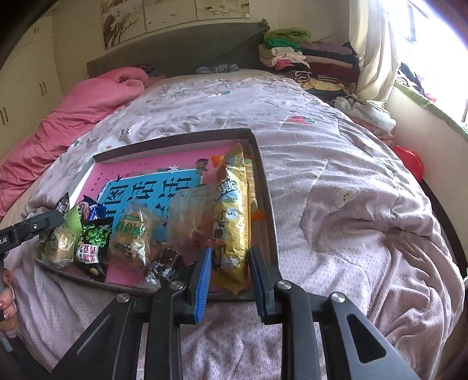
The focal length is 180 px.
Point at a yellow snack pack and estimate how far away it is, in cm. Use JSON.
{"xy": [231, 227], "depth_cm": 11.7}
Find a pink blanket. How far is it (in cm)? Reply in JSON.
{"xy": [95, 98], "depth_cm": 49.2}
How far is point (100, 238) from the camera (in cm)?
14.5
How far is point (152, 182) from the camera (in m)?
0.232
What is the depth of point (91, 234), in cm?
14.0
